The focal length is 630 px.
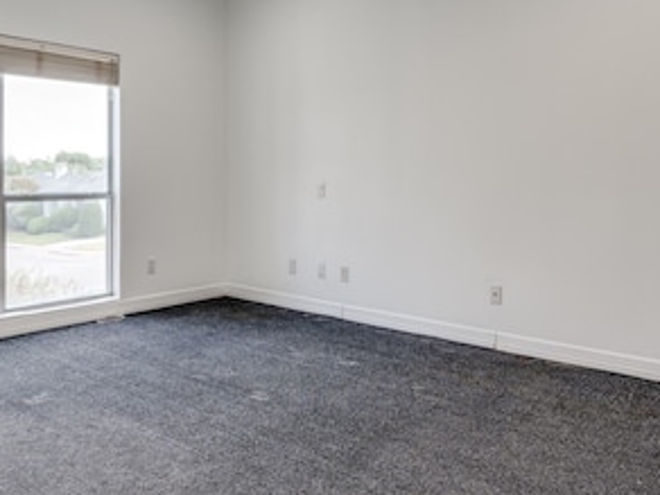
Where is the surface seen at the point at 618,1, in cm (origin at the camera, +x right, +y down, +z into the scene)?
(165, -142, 344)

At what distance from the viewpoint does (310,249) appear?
5.13m

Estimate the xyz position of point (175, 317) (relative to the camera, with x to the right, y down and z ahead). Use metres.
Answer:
(-1.19, 0.51, 4.99)

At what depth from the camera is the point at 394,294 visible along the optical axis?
4642 millimetres

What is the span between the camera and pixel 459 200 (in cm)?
422

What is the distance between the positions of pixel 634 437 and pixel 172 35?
437 centimetres

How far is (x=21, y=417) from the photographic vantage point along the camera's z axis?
310 cm

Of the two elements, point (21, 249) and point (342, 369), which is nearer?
point (342, 369)

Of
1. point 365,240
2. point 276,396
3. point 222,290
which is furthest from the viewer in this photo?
point 222,290

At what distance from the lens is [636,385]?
3.47 meters

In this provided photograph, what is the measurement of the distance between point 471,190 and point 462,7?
123 cm

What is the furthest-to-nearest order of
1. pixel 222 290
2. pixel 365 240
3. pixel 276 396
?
1. pixel 222 290
2. pixel 365 240
3. pixel 276 396

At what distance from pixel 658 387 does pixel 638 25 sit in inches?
77.7

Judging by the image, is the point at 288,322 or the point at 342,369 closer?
the point at 342,369

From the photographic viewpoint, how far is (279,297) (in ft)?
17.6

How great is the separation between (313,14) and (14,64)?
2.23m

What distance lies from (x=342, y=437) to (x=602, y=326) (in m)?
1.78

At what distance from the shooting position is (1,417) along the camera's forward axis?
3092 mm

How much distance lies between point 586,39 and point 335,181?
6.90 feet

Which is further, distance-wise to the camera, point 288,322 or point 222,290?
point 222,290

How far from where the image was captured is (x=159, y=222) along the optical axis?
17.2ft

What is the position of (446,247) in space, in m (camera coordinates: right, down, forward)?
(0.80, -0.02, 4.32)

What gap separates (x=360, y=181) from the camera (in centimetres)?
475
